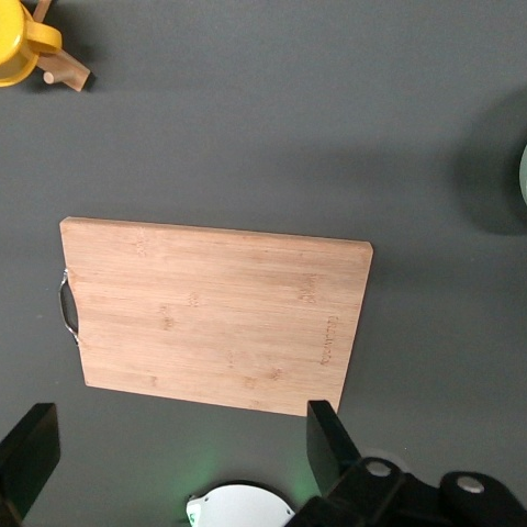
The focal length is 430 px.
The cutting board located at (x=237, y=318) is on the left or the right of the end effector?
right
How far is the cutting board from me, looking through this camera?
48.1 centimeters
